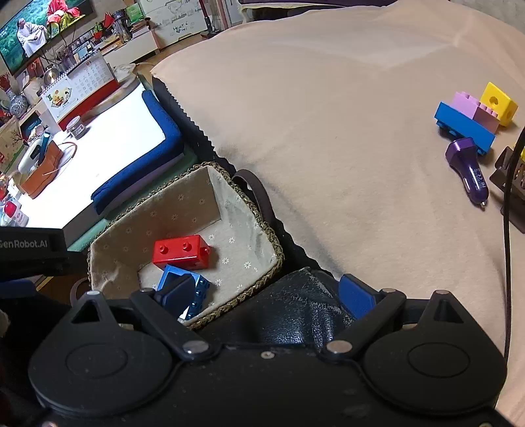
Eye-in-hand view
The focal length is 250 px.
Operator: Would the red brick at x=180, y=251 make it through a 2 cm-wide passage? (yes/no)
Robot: no
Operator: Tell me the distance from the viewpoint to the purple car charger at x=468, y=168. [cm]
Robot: 14.7 cm
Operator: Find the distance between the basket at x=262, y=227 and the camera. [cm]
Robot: 24.7 cm
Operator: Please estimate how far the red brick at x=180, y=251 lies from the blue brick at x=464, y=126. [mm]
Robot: 346 mm
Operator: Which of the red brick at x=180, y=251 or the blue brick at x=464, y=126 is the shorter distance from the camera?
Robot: the blue brick
